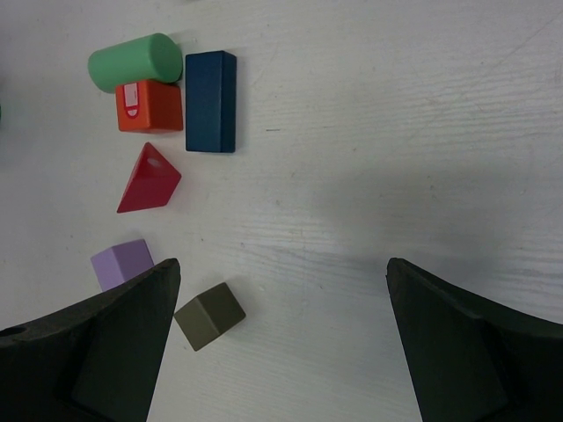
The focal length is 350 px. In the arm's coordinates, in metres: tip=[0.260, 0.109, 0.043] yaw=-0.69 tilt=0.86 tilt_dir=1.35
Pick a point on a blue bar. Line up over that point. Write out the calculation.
Blue bar: pixel (209, 70)
Going straight down, the gripper lands at: (332, 236)
Gap right in the image ≈ -0.071 m
Gap up in the image ≈ 0.096 m
Image right, in the arm's axes = (cos(yaw), sin(yaw)) = (cos(-0.69), sin(-0.69)) = (0.771, -0.637)
Image up, in the arm's axes = (-sin(yaw), cos(yaw)) = (0.637, 0.771)
Move = gap right * image right + gap up * image up = -0.071 * (0.771, -0.637) + 0.096 * (0.637, 0.771) = (0.006, 0.119) m
Target = tip + move = (0.260, 0.109) + (0.006, 0.119) = (0.266, 0.228) m
Distance to move = sqrt(0.006^2 + 0.119^2) = 0.119 m
Lined up before moving (within 0.02 m)? 0.119 >= 0.02, so no
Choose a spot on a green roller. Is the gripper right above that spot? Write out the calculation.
Green roller: pixel (151, 56)
Going straight down, the gripper lands at: (332, 236)
Gap right in the image ≈ -0.104 m
Gap up in the image ≈ 0.104 m
Image right, in the arm's axes = (cos(yaw), sin(yaw)) = (cos(-0.69), sin(-0.69)) = (0.771, -0.637)
Image up, in the arm's axes = (-sin(yaw), cos(yaw)) = (0.637, 0.771)
Move = gap right * image right + gap up * image up = -0.104 * (0.771, -0.637) + 0.104 * (0.637, 0.771) = (-0.014, 0.146) m
Target = tip + move = (0.260, 0.109) + (-0.014, 0.146) = (0.246, 0.255) m
Distance to move = sqrt((-0.014)^2 + 0.146^2) = 0.147 m
Lined up (within 0.02 m)? 0.147 >= 0.02, so no
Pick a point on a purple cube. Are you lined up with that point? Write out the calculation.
Purple cube: pixel (124, 261)
Going straight down, the gripper lands at: (332, 236)
Gap right in the image ≈ -0.149 m
Gap up in the image ≈ -0.028 m
Image right, in the arm's axes = (cos(yaw), sin(yaw)) = (cos(-0.69), sin(-0.69)) = (0.771, -0.637)
Image up, in the arm's axes = (-sin(yaw), cos(yaw)) = (0.637, 0.771)
Move = gap right * image right + gap up * image up = -0.149 * (0.771, -0.637) + (-0.028) * (0.637, 0.771) = (-0.133, 0.073) m
Target = tip + move = (0.260, 0.109) + (-0.133, 0.073) = (0.127, 0.182) m
Distance to move = sqrt((-0.133)^2 + 0.073^2) = 0.152 m
Lined up (within 0.02 m)? 0.152 >= 0.02, so no
